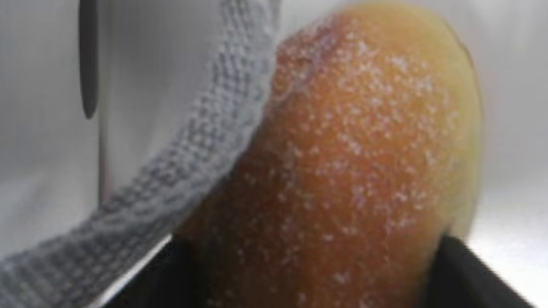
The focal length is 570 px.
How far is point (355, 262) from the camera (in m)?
0.100
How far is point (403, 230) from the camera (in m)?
0.103
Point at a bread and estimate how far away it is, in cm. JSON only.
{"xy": [337, 192], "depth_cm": 10.0}
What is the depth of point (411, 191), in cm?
10.4
